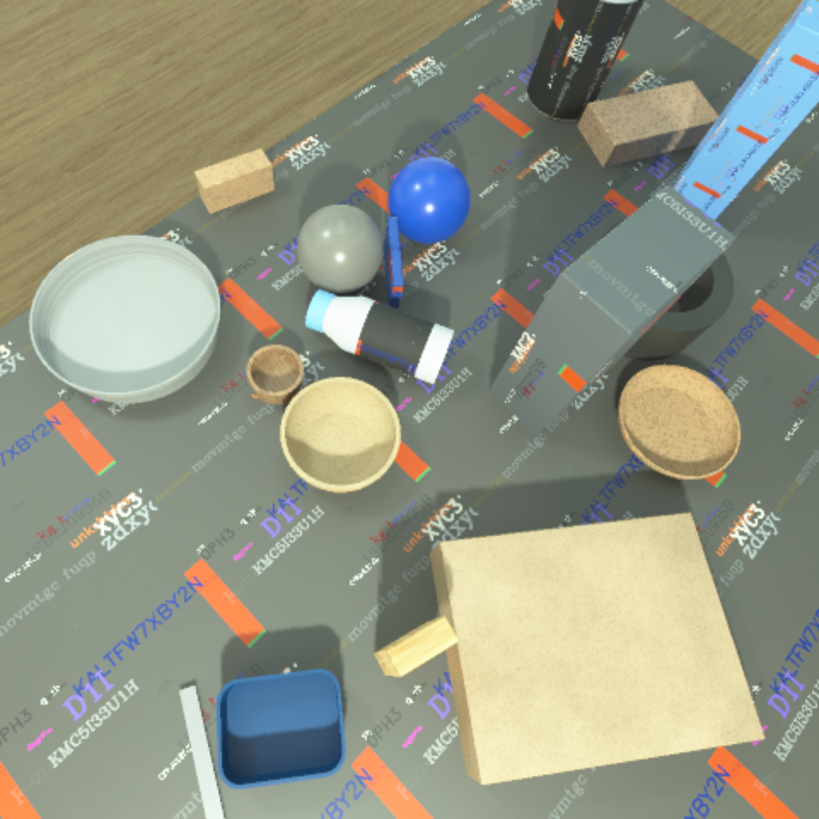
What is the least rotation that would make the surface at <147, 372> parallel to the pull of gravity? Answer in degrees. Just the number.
90

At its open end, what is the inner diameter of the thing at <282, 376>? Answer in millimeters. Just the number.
35

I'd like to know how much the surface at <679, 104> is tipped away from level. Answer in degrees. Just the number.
0

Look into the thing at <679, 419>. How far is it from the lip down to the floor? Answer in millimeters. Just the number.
14

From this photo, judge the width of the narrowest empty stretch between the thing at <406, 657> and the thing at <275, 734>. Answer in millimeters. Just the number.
29

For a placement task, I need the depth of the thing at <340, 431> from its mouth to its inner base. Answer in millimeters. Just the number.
27

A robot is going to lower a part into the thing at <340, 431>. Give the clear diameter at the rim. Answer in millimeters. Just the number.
76

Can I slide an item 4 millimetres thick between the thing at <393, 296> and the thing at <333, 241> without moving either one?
Yes

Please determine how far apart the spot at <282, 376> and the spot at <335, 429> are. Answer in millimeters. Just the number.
58

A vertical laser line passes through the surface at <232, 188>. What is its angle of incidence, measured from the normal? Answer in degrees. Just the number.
89

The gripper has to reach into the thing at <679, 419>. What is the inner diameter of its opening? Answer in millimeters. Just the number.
88

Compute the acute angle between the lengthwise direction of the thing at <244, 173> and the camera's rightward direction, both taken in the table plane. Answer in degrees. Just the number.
30

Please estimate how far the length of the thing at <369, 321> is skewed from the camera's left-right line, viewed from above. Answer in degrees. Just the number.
20

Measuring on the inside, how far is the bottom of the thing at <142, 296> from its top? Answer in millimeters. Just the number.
21

